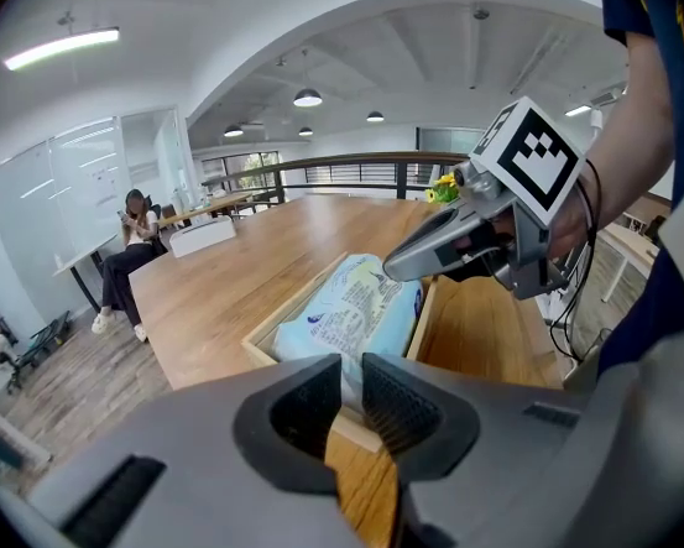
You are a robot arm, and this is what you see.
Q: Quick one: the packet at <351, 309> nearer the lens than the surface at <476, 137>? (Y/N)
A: Y
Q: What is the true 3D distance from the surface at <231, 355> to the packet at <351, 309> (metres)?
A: roughly 0.18 metres
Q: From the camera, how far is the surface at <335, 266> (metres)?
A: roughly 0.22 metres
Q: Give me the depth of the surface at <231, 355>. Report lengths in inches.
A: roughly 8 inches
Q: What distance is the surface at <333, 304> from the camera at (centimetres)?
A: roughly 15 centimetres
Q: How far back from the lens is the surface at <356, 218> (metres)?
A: roughly 0.61 metres
